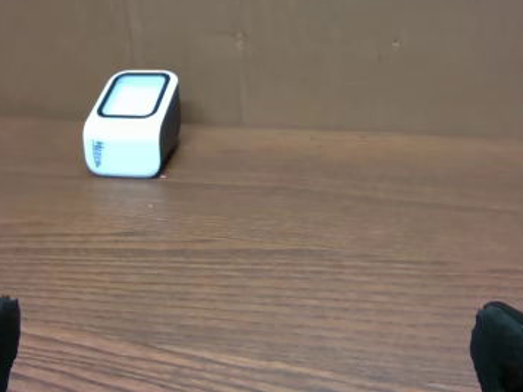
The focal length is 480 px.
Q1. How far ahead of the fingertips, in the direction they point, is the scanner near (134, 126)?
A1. about 402 mm

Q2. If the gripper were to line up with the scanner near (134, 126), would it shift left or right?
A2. left

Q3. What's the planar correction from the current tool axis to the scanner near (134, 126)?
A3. 123 mm left, then 119 mm down

